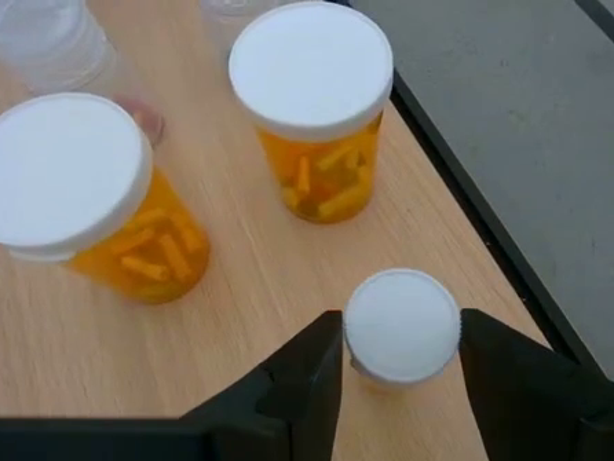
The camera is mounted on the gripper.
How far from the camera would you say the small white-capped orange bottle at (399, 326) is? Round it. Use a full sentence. The distance between the lens and the small white-capped orange bottle at (399, 326) is 4 inches.
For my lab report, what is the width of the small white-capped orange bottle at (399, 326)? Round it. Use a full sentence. From the image, the width of the small white-capped orange bottle at (399, 326) is estimated at 1 inch.
